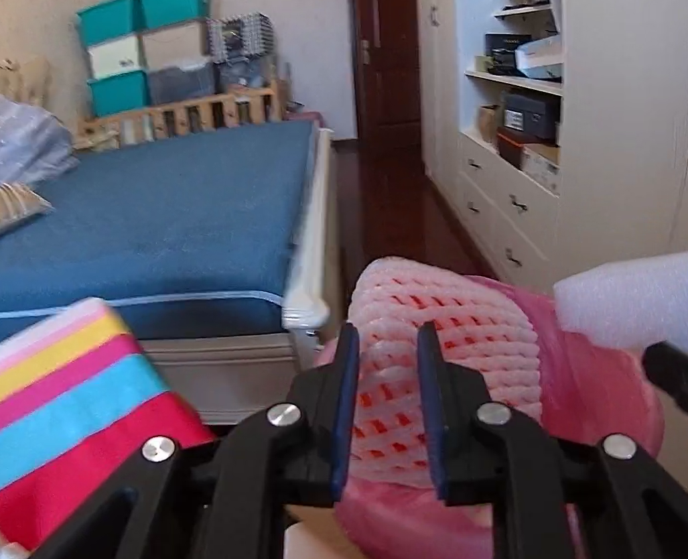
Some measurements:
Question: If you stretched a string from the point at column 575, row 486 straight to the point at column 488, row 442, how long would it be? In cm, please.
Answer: 2.0

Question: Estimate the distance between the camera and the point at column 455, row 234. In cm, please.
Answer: 214.7

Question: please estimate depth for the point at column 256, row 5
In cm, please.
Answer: 317.3

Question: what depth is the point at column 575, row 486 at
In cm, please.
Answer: 6.2

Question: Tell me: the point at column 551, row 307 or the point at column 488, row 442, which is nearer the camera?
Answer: point at column 488, row 442

